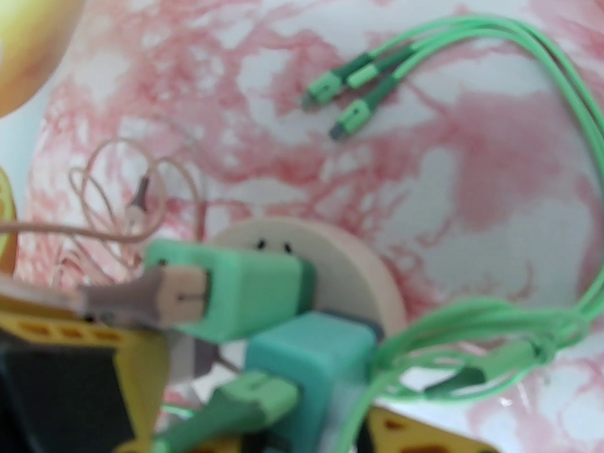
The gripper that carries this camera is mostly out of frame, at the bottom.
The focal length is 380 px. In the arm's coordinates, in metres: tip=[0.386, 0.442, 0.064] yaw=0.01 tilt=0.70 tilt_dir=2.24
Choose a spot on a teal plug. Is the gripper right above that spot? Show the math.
Teal plug: pixel (309, 373)
Going straight down, the gripper lands at: (317, 428)
Error right in the image ≈ -0.001 m
Error up in the image ≈ 0.017 m
Image right, in the arm's axes = (cos(yaw), sin(yaw)) = (cos(0.01), sin(0.01)) = (1.000, 0.010)
Image up, in the arm's axes = (-sin(yaw), cos(yaw)) = (-0.010, 1.000)
Move = error right * image right + error up * image up = -0.001 * (1.000, 0.010) + 0.017 * (-0.010, 1.000) = (-0.001, 0.017) m
New position = tip + move = (0.386, 0.442) + (-0.001, 0.017) = (0.385, 0.459) m
Length of the move = sqrt((-0.001)^2 + 0.017^2) = 0.017 m
Lined up (within 0.02 m)? 0.017 < 0.02, so yes
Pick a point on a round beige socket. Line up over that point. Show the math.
Round beige socket: pixel (309, 248)
Going straight down, the gripper lands at: (317, 428)
Error right in the image ≈ -0.021 m
Error up in the image ≈ 0.048 m
Image right, in the arm's axes = (cos(yaw), sin(yaw)) = (cos(0.01), sin(0.01)) = (1.000, 0.010)
Image up, in the arm's axes = (-sin(yaw), cos(yaw)) = (-0.010, 1.000)
Move = error right * image right + error up * image up = -0.021 * (1.000, 0.010) + 0.048 * (-0.010, 1.000) = (-0.021, 0.048) m
New position = tip + move = (0.386, 0.442) + (-0.021, 0.048) = (0.365, 0.490) m
Length of the move = sqrt((-0.021)^2 + 0.048^2) = 0.052 m
Lined up before moving (within 0.02 m)? 0.052 >= 0.02, so no
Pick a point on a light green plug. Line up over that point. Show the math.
Light green plug: pixel (240, 288)
Going straight down, the gripper lands at: (317, 428)
Error right in the image ≈ -0.025 m
Error up in the image ≈ 0.036 m
Image right, in the arm's axes = (cos(yaw), sin(yaw)) = (cos(0.01), sin(0.01)) = (1.000, 0.010)
Image up, in the arm's axes = (-sin(yaw), cos(yaw)) = (-0.010, 1.000)
Move = error right * image right + error up * image up = -0.025 * (1.000, 0.010) + 0.036 * (-0.010, 1.000) = (-0.025, 0.036) m
New position = tip + move = (0.386, 0.442) + (-0.025, 0.036) = (0.361, 0.478) m
Length of the move = sqrt((-0.025)^2 + 0.036^2) = 0.044 m
Lined up before moving (within 0.02 m)? 0.044 >= 0.02, so no
